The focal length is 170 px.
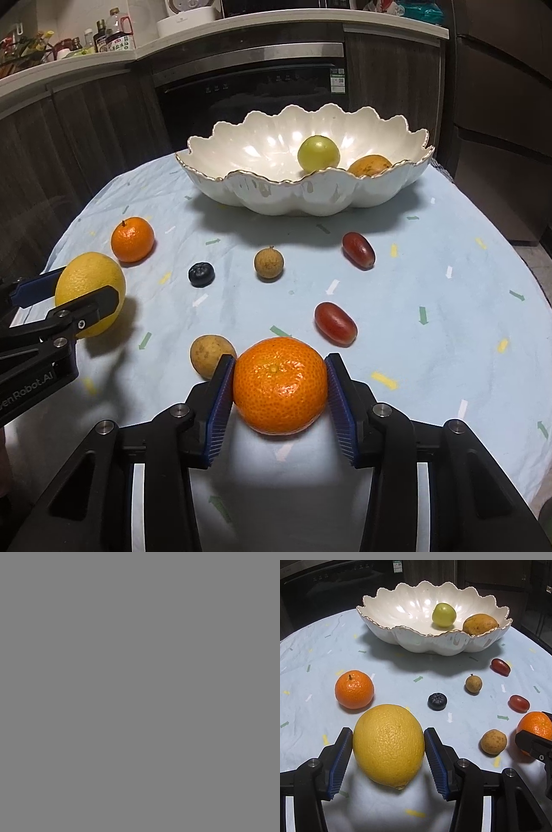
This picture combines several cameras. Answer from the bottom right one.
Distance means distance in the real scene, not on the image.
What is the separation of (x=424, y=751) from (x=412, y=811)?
5.8 cm

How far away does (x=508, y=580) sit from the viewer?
0.793 meters

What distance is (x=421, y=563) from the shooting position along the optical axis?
644mm

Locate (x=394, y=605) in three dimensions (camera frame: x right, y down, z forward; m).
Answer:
(-0.044, -0.207, 0.340)

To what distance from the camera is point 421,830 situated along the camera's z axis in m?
0.106

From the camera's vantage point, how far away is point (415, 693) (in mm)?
208

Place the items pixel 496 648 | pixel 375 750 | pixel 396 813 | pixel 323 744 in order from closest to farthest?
1. pixel 375 750
2. pixel 396 813
3. pixel 323 744
4. pixel 496 648

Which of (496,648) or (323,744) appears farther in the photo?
(496,648)

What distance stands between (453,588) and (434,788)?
16.40 inches

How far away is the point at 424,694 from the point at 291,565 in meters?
0.764

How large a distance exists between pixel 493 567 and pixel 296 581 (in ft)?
3.467

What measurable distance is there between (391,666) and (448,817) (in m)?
0.207

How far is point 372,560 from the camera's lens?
1.787 feet

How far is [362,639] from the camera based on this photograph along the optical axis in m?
0.296

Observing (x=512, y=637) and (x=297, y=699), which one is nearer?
(x=297, y=699)

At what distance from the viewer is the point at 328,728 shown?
168 millimetres

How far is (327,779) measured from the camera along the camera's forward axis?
63 mm

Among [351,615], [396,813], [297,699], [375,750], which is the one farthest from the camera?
[351,615]

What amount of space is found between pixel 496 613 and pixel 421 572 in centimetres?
62.9

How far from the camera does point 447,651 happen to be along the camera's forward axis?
21.4 centimetres

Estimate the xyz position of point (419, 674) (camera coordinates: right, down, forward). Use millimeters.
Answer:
(5, -30, 233)

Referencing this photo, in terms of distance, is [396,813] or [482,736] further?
[482,736]

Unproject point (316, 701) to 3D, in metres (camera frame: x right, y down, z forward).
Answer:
(-0.131, 0.009, 0.193)
